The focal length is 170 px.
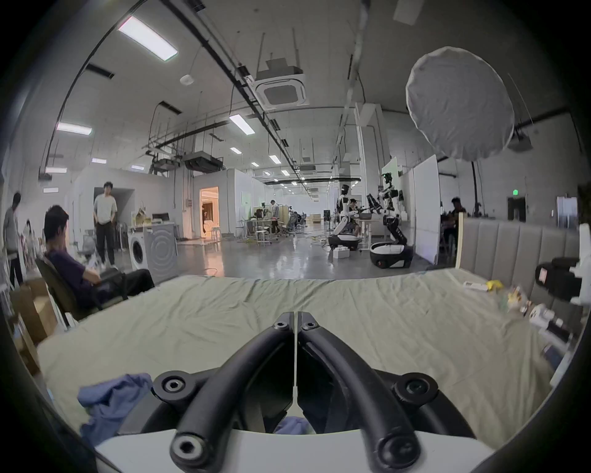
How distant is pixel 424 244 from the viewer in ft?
8.617

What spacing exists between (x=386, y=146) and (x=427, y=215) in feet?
13.199

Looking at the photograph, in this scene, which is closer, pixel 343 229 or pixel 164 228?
pixel 164 228

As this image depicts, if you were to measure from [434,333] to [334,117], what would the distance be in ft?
23.775

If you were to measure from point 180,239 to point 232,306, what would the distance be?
23.189ft

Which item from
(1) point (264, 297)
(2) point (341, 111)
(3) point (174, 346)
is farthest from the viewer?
(2) point (341, 111)

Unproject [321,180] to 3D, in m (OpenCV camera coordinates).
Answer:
(1.084, -2.344, 7.010)

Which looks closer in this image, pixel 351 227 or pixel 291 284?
pixel 291 284

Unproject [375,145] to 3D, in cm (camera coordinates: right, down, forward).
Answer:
(282.4, -321.9, 522.5)

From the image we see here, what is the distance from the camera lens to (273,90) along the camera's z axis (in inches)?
97.63

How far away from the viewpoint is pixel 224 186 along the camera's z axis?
669.4cm

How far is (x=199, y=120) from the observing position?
4619 mm

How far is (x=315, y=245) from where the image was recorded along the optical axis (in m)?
5.027

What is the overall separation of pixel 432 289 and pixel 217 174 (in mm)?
7793

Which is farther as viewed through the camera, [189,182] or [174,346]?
[189,182]

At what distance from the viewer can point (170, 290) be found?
2.535 feet

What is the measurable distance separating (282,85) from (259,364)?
11.788 feet

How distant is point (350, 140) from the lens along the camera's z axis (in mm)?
6328

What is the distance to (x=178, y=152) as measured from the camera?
18.456ft

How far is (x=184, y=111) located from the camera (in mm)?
4066

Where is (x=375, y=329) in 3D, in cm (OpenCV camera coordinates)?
(26.1, 30.1, 48.4)

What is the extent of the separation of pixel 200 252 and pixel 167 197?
3859 mm

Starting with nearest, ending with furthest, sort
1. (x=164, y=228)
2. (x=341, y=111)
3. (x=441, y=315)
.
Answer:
(x=441, y=315) → (x=164, y=228) → (x=341, y=111)
